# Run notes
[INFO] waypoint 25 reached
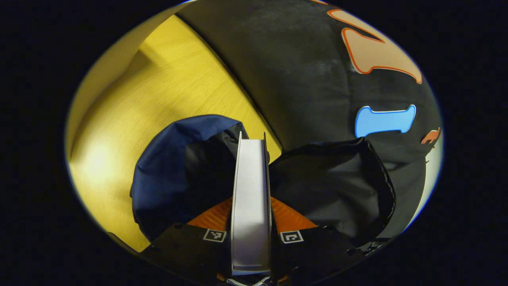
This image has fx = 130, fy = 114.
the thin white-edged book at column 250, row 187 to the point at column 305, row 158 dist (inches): 5.2
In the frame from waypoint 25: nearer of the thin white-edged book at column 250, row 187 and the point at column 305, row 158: thin white-edged book at column 250, row 187
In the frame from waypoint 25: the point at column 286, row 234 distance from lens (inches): 2.5
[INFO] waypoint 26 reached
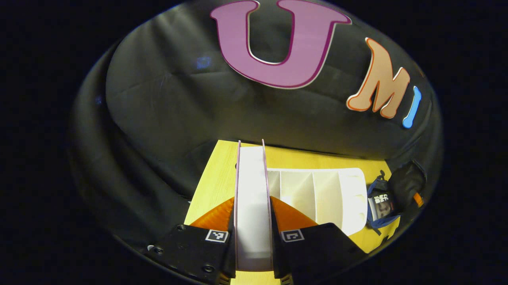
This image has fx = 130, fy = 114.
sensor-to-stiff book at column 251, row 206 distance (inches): 4.2
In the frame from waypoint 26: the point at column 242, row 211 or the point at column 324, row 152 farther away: point at column 324, row 152
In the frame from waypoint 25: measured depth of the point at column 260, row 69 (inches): 10.4
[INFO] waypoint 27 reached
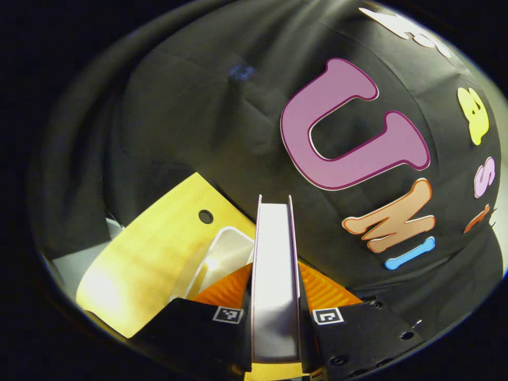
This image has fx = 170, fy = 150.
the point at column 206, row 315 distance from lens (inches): 2.4
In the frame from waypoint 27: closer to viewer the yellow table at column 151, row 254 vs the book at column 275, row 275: book
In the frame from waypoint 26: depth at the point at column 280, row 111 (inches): 14.1
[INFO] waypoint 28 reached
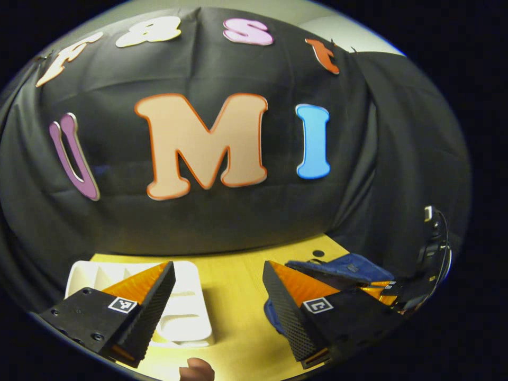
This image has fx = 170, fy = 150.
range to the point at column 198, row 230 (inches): 18.9
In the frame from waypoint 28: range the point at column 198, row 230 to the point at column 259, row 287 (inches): 12.0
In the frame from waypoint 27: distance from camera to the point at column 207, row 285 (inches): 14.6
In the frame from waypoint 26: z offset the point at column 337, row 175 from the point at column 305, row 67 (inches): 3.4
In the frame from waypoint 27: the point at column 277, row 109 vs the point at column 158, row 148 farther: point at column 158, row 148
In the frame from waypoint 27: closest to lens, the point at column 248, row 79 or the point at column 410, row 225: point at column 248, row 79
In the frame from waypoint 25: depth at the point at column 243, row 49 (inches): 8.7
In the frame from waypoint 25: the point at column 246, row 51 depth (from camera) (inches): 8.9
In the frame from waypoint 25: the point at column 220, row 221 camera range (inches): 3.2
